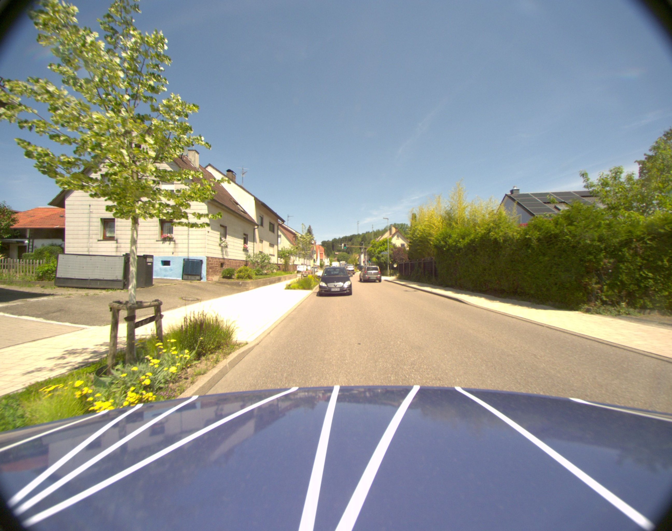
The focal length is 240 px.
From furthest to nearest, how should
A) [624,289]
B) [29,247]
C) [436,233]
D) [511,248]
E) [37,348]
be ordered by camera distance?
1. [29,247]
2. [436,233]
3. [511,248]
4. [624,289]
5. [37,348]

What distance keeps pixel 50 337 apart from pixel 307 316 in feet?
19.4

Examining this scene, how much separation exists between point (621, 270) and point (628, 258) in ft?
1.14

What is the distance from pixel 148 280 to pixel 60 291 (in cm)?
275

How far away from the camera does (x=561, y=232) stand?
691 cm

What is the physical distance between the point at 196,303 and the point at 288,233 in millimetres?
33738

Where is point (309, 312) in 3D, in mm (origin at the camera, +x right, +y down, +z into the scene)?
(-1040, 1660, 8941)

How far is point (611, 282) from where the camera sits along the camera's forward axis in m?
6.26

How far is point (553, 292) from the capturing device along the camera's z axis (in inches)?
289

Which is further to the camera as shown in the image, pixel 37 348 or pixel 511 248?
pixel 511 248

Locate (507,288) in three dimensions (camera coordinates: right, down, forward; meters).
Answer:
(6.77, 0.79, 9.40)

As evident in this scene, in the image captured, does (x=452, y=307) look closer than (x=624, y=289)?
No

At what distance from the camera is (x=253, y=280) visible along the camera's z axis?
15745 millimetres

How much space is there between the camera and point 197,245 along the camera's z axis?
48.0 ft

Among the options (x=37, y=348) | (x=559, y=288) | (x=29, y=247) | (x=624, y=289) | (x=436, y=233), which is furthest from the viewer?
(x=29, y=247)

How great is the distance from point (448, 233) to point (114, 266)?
16419 millimetres

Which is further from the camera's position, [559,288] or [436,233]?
[436,233]

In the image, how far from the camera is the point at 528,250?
27.5 ft

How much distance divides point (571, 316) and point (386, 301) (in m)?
6.11

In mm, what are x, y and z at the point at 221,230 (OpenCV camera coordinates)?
(-8281, -2667, 16854)

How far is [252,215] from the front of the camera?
22.7 m

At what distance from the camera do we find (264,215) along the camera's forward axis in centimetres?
2537

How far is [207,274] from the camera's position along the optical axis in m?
14.9
